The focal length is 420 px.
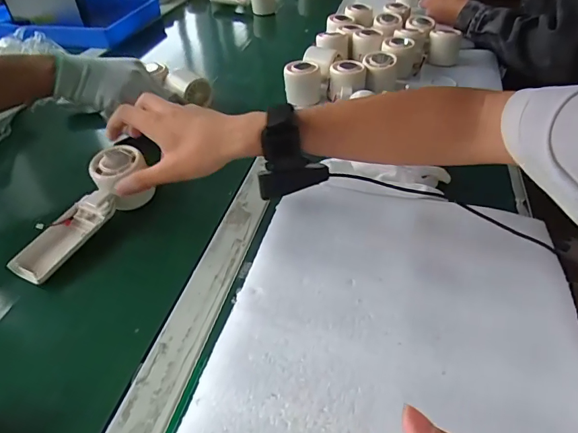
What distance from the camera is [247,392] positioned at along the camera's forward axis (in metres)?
0.301

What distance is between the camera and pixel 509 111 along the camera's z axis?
1.025 ft

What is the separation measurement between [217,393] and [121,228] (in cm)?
25.4

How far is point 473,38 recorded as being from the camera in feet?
2.669

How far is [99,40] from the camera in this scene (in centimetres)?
84.3

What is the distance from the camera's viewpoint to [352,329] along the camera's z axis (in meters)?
0.331

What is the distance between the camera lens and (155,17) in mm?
991

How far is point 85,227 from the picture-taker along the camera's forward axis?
0.462 meters

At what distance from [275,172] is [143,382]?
211 millimetres

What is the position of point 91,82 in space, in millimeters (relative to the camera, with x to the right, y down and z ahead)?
(-239, -165, 522)

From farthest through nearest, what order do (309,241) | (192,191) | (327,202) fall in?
(192,191), (327,202), (309,241)

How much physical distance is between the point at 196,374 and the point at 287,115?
0.227 meters

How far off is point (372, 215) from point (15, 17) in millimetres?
873

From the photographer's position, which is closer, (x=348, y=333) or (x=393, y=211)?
(x=348, y=333)

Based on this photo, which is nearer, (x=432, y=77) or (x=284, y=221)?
(x=284, y=221)

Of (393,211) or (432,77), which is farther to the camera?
(432,77)

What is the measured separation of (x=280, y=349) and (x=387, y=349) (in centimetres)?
8.0

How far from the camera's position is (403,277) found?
37.1cm

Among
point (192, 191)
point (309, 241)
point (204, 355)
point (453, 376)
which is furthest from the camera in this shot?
point (192, 191)

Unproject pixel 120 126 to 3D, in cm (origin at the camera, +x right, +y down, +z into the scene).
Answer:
(-17.2, -9.4, 44.2)

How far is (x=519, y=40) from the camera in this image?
2.357 ft

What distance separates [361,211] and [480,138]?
5.63 inches

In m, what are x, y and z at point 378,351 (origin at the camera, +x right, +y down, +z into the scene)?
(0.068, 0.101, 0.316)
